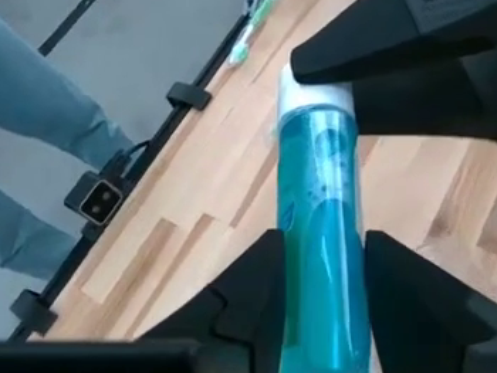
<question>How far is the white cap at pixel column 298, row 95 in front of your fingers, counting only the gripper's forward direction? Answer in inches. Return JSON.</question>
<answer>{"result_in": 1.2}</answer>
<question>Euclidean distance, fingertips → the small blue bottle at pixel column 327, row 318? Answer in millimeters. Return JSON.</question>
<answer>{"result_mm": 20}</answer>
